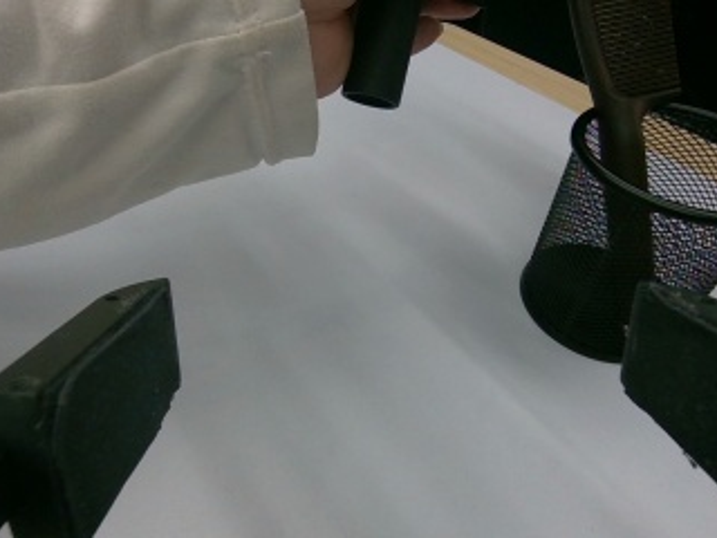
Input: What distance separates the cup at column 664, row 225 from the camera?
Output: 18.3 cm
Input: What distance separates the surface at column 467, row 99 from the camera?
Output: 43.3 cm
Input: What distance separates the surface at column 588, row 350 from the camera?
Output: 24.4 cm
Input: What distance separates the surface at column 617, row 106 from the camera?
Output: 21.1 cm
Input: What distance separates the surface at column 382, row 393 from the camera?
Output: 22.8 cm
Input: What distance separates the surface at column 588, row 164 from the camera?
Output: 19.7 cm
